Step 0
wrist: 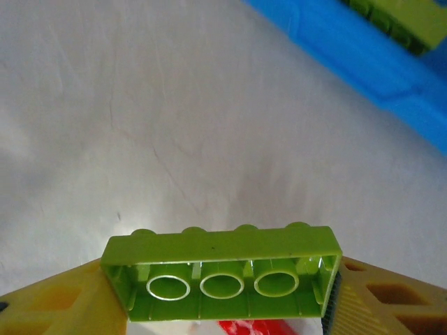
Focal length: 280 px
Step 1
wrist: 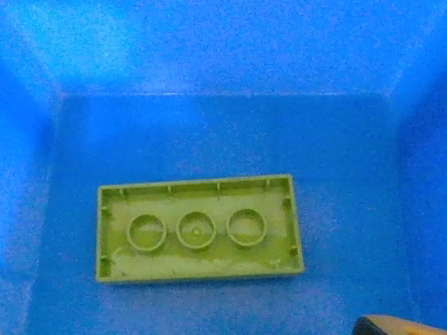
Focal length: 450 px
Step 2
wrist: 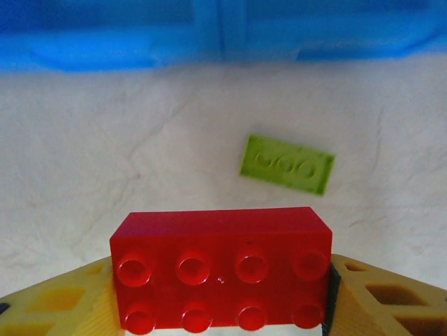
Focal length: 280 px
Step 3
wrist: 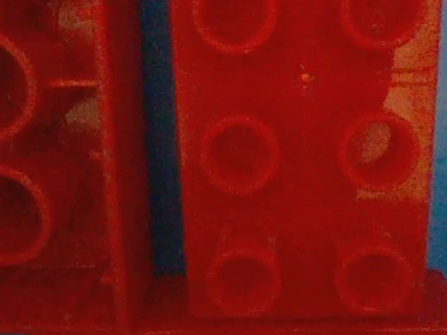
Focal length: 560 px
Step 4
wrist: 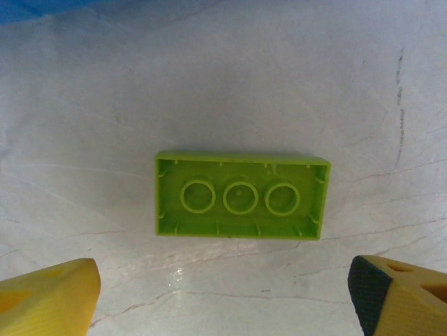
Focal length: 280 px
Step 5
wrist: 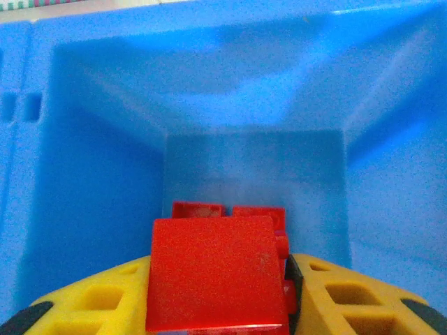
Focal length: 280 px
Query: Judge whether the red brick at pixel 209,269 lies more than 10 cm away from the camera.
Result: no
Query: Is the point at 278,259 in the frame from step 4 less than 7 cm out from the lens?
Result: no
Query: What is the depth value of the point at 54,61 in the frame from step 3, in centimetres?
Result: 7.4 cm
